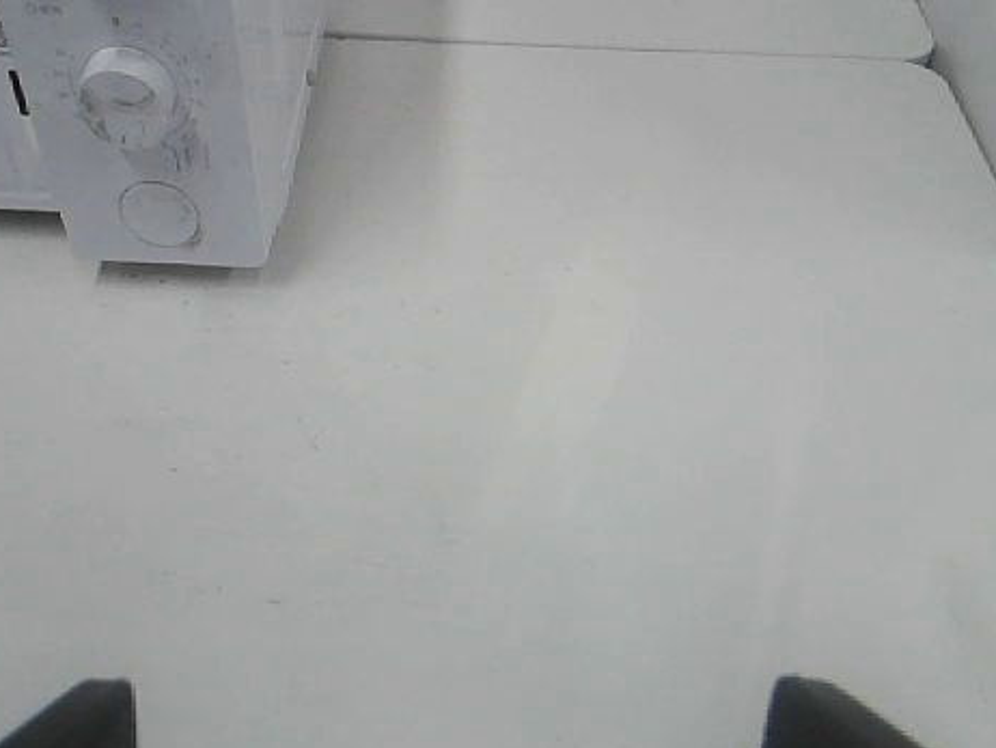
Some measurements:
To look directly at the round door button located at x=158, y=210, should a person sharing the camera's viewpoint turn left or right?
left
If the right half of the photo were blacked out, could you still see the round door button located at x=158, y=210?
yes
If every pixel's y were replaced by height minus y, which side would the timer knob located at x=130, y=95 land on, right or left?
left
